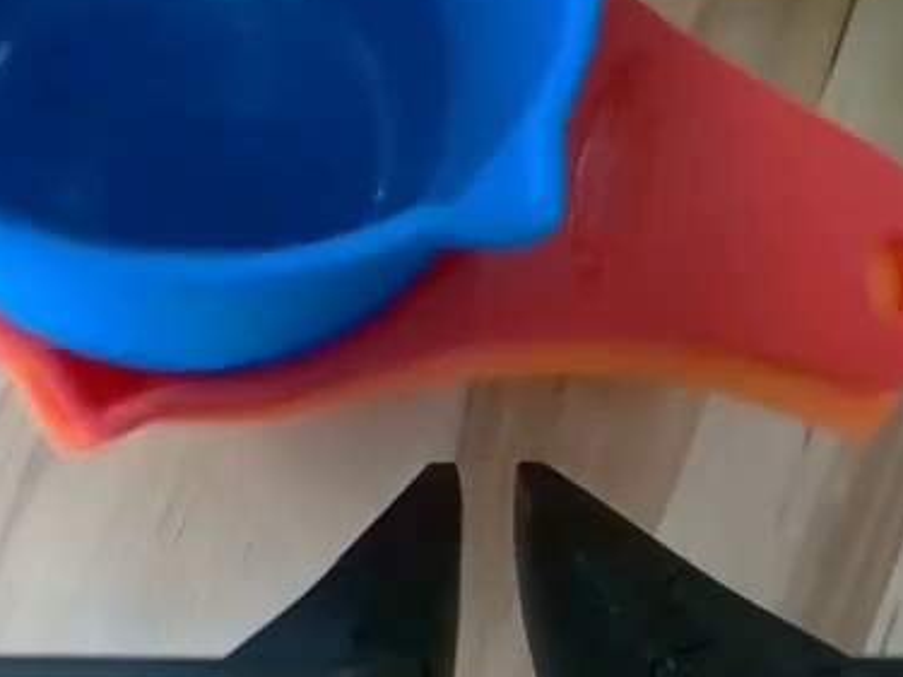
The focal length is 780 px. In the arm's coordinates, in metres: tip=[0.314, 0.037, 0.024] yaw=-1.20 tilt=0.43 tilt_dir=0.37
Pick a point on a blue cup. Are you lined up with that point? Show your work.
Blue cup: at (184, 121)
Going straight down, the gripper lands at: (476, 483)
Gap right in the image ≈ -0.045 m
Gap up in the image ≈ 0.054 m
Image right, in the arm's axes = (cos(yaw), sin(yaw)) = (cos(-1.20), sin(-1.20)) = (0.362, -0.932)
Image up, in the arm's axes = (-sin(yaw), cos(yaw)) = (0.932, 0.362)
Move = gap right × image right + gap up × image up = -0.045 × (0.362, -0.932) + 0.054 × (0.932, 0.362) = (0.034, 0.061) m
New position = tip + move = (0.314, 0.037) + (0.034, 0.061) = (0.348, 0.098) m
Distance to move = √(0.034² + 0.061²) = 0.070 m
Lined up (within 0.02 m)? 0.070 ≥ 0.02, so no
